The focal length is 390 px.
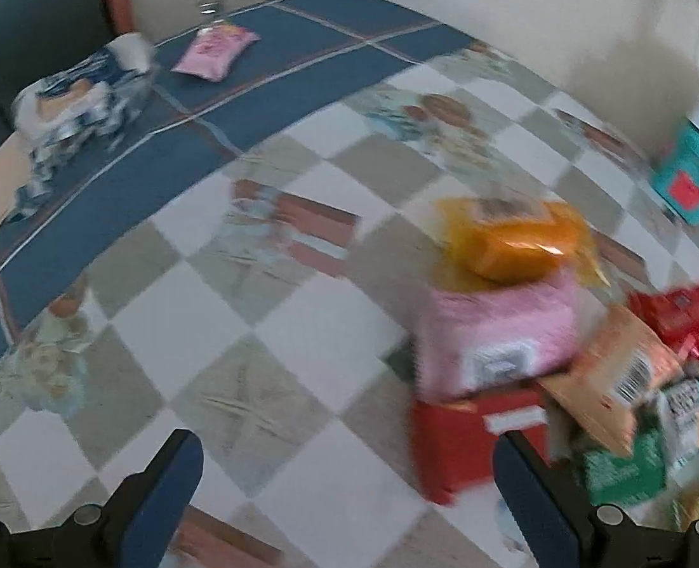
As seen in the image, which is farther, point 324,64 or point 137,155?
point 324,64

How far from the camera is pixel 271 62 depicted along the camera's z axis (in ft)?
1.140

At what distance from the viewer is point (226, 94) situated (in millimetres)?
314

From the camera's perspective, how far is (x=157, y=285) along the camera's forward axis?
8.49 inches

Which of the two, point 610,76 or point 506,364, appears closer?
point 506,364

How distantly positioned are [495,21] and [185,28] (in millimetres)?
393

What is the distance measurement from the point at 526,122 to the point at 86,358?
407 millimetres

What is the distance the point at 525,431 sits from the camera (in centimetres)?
16.4

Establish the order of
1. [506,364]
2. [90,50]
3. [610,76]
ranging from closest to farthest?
[506,364]
[610,76]
[90,50]

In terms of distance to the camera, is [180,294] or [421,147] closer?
[180,294]

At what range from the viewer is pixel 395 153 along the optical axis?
28.5 cm

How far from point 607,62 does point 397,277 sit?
0.381 metres

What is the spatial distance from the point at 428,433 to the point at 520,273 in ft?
0.354

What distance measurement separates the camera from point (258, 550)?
151 mm

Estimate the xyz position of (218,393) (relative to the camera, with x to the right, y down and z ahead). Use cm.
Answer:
(-6.8, 5.6, 18.8)

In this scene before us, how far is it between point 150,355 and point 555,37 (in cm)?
51.2

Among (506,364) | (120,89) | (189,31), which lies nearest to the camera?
(506,364)

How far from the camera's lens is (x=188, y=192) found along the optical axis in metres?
0.253

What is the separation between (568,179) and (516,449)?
287 mm

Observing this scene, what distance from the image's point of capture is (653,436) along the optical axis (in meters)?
0.166

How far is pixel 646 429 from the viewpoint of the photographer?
0.170 meters

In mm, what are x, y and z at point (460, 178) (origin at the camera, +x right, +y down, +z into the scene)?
(83, -81, 278)

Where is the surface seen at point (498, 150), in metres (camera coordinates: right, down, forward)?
(0.125, -0.116, 0.301)
